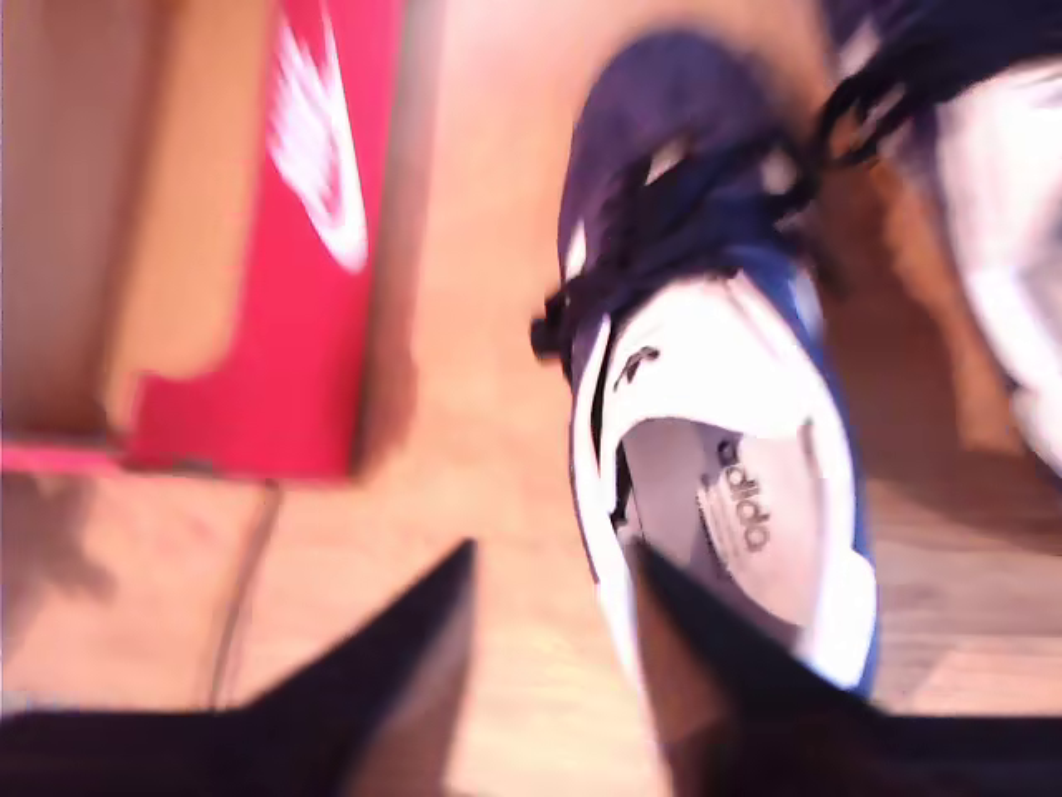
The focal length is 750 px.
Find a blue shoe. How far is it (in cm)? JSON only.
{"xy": [681, 322], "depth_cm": 21.3}
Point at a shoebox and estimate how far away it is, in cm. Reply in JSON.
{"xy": [196, 141], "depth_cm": 46.9}
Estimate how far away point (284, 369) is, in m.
0.323
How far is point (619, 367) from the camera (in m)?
0.221
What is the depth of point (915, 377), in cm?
26.6
